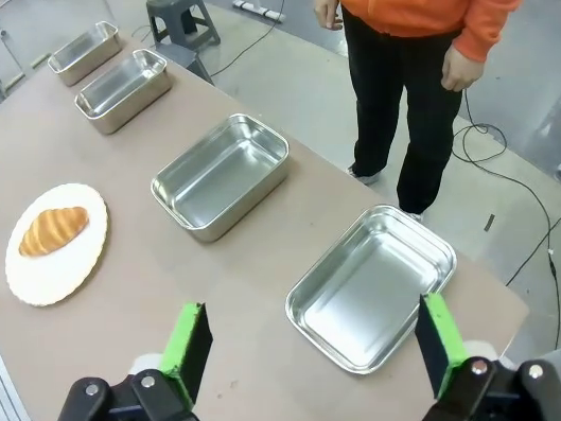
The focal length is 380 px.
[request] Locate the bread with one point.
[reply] x=54, y=230
